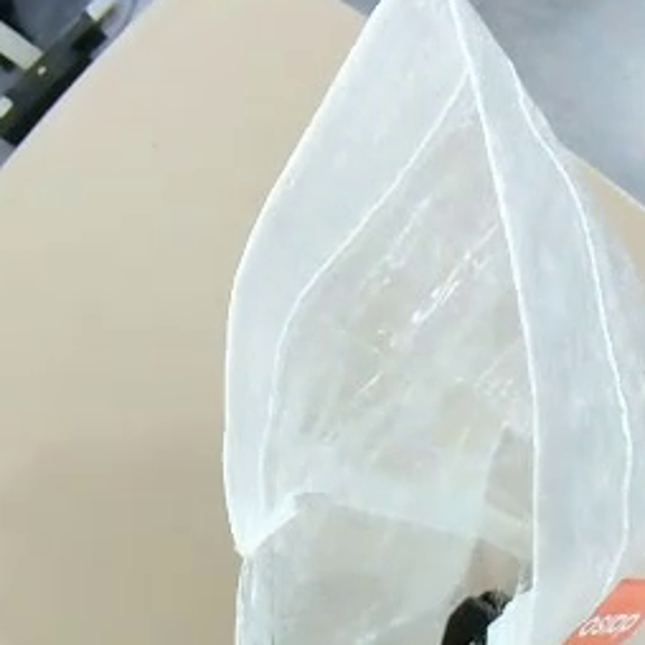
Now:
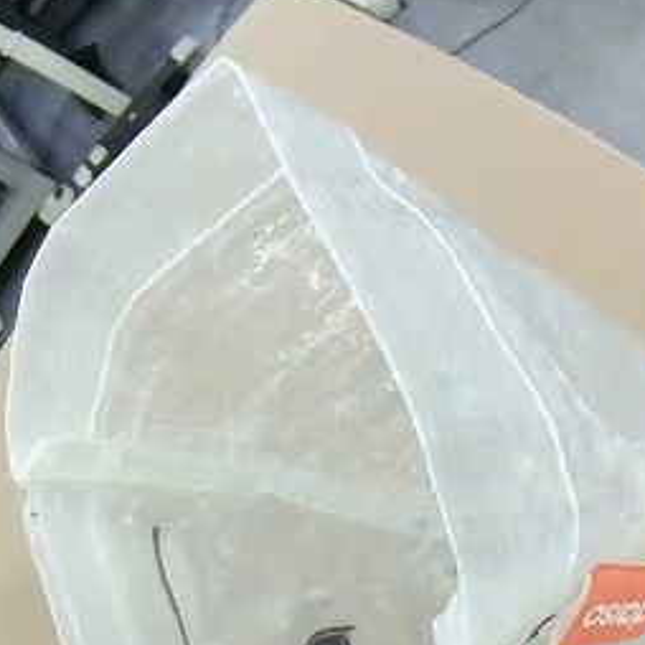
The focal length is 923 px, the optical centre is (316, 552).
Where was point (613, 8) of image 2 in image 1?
[540, 1]
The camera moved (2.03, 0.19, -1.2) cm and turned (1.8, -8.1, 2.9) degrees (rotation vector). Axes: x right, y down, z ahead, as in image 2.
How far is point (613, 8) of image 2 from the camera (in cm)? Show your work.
In image 1: (540, 1)
Lens distortion: too large to triangulate
Depth ≈ 142.4 cm
